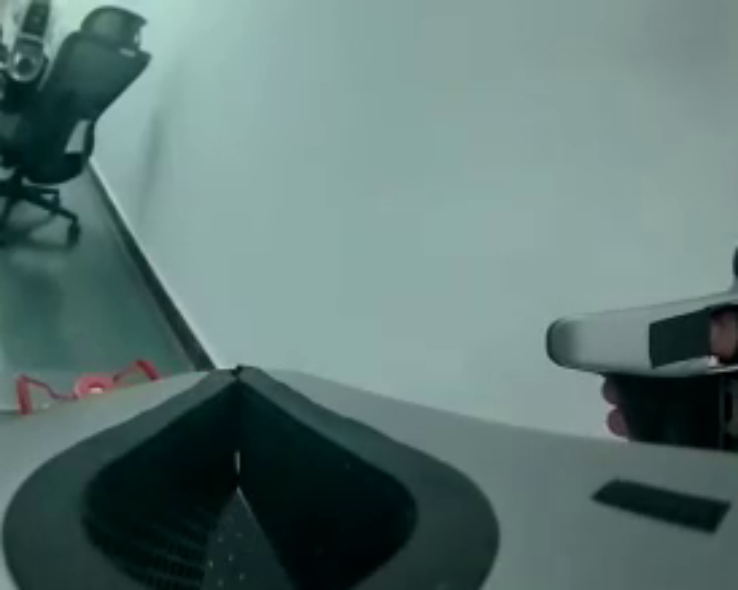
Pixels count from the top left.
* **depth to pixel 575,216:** 61.0 cm
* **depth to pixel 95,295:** 136.3 cm
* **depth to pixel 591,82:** 56.6 cm
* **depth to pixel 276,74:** 102.1 cm
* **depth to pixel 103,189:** 210.5 cm
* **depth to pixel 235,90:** 115.6 cm
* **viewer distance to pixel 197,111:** 132.3 cm
